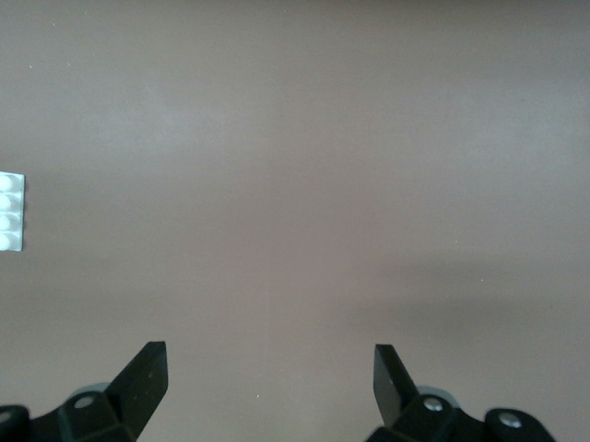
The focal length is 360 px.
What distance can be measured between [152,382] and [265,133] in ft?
1.541

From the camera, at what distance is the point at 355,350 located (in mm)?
601

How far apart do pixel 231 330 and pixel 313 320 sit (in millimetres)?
139

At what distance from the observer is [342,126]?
0.558 meters

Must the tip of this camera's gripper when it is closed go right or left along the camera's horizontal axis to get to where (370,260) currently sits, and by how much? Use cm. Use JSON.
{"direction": "right", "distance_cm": 12.9}

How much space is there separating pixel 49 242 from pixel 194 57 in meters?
0.386

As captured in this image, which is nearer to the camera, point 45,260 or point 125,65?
point 125,65

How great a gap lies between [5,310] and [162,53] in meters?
0.507

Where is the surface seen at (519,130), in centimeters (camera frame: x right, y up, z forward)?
(34.8, 14.4, 55.4)

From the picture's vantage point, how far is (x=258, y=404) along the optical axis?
614 millimetres

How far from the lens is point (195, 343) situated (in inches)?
23.78

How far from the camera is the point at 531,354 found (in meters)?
0.596

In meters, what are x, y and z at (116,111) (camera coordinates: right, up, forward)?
(-0.286, 0.175, 0.561)

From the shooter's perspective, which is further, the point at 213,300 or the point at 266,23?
the point at 213,300

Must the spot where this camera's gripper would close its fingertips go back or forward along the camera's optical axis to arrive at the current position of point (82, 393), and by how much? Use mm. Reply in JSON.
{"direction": "back", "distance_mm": 44}

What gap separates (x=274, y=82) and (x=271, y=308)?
14.34 inches

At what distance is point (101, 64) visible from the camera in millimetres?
552

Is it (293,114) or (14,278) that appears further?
(14,278)

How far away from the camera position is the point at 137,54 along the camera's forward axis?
0.549 meters

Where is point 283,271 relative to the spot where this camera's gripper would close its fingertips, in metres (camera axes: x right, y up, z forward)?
(-0.012, -0.020, 0.423)

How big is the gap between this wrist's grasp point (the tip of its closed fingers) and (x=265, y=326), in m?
0.452

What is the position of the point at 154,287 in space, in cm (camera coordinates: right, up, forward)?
(-23.9, -10.9, 59.4)

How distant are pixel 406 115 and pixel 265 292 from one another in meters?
0.361

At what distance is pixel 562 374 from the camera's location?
1.965ft

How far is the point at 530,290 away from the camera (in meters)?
0.584
